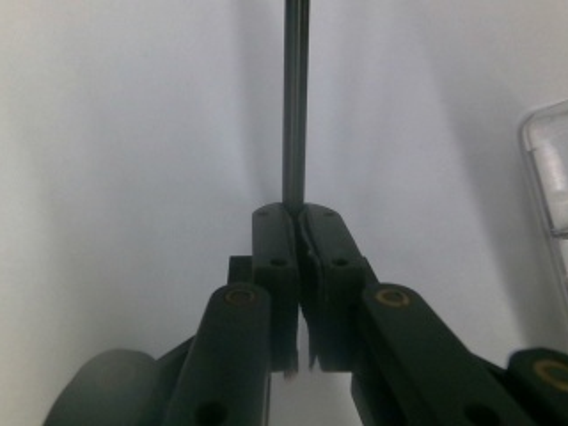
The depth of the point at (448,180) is 139 mm.
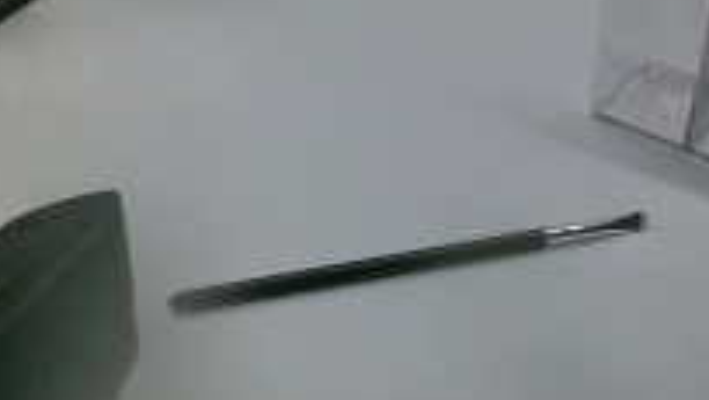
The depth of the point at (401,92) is 318 mm.
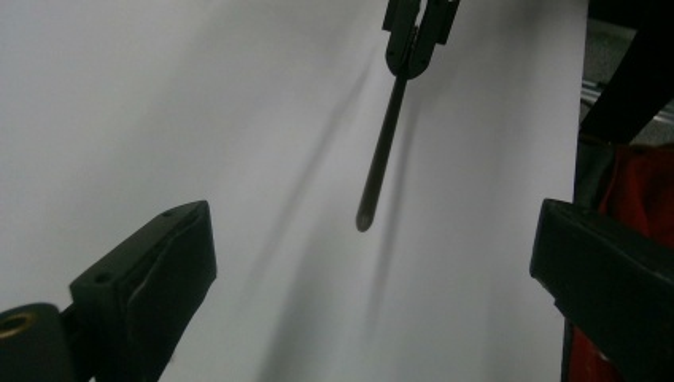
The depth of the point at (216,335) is 154 mm.
